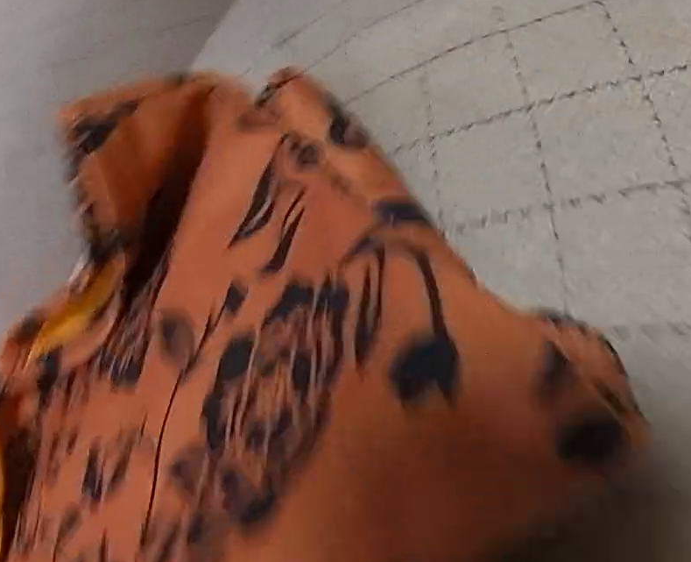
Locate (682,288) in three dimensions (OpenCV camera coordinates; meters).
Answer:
(0.073, -0.004, 0.102)

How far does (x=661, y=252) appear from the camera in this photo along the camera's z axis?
0.353 ft

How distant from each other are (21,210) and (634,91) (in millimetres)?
475

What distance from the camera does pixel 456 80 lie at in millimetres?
173

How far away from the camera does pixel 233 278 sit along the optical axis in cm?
17.9

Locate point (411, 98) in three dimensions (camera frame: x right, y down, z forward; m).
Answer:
(0.025, -0.066, 0.186)

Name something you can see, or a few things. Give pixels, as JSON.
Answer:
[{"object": "cushion", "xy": [671, 172]}]

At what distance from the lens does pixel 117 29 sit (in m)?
0.394

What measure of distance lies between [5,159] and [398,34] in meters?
0.376

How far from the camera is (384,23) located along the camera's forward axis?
217 millimetres

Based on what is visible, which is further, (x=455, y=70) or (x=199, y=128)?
(x=199, y=128)

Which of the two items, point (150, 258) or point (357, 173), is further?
point (150, 258)

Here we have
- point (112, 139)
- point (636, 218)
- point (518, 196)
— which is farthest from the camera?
point (112, 139)

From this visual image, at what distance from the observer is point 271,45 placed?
29.3 centimetres

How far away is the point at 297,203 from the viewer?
16.9 centimetres

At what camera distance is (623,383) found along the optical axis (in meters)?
0.095

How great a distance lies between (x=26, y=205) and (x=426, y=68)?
39.6cm

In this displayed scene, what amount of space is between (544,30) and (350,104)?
8.4cm
